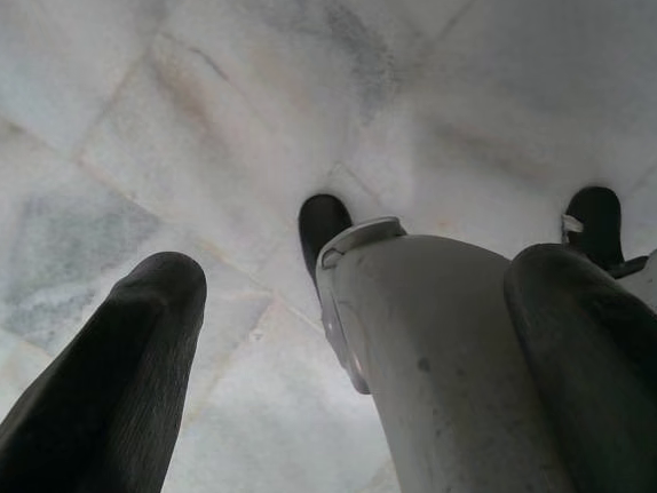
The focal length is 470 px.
Are the camera and the tiled floor at (182, 126) separated by more than 30 centimetres?
=> yes
Are the camera and the spot at (167, 357) separated by more than 4 centimetres?
=> yes
Are the camera and the spot at (129, 299) separated by more than 20 centimetres?
=> no
Are the camera and the spot at (264, 275) separated by more than 32 centimetres?
=> yes
